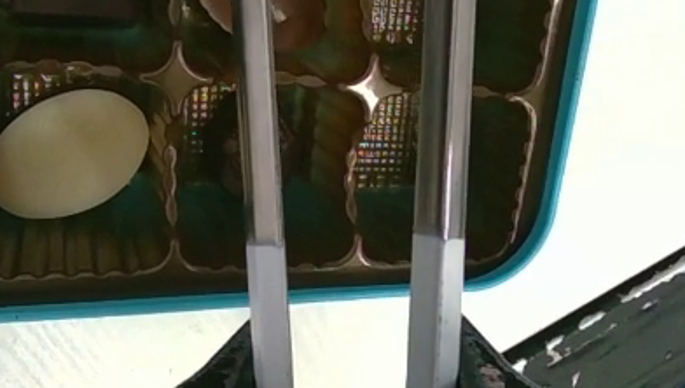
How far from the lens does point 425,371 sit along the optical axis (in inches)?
4.34

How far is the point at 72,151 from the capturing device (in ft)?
0.589

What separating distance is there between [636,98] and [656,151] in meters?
0.023

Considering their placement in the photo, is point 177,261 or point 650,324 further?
point 650,324

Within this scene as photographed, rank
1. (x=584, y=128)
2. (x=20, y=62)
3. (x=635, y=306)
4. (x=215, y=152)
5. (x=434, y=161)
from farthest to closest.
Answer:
1. (x=635, y=306)
2. (x=584, y=128)
3. (x=215, y=152)
4. (x=20, y=62)
5. (x=434, y=161)

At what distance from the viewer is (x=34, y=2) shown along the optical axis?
0.524ft

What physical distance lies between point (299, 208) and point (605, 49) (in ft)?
0.410

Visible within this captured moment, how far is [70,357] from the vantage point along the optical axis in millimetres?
219

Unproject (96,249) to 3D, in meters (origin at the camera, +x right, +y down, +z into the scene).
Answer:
(-0.054, 0.012, 0.169)

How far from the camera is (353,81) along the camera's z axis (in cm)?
16.9

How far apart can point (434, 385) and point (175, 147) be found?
0.086 m

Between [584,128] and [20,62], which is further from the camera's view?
[584,128]

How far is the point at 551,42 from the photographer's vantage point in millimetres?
180

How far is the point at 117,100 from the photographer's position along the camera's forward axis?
183mm

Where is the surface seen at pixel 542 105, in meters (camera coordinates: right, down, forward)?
(0.049, -0.021, 0.183)

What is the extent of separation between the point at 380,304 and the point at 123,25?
125mm

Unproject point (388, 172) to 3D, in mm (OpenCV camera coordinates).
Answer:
(11, -5, 183)

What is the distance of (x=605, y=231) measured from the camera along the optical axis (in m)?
0.269

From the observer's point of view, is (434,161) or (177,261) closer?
(434,161)

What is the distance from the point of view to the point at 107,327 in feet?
0.721

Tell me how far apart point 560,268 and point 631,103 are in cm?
6.2

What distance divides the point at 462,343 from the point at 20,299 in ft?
0.303

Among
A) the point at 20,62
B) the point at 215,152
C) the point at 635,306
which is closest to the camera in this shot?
the point at 20,62
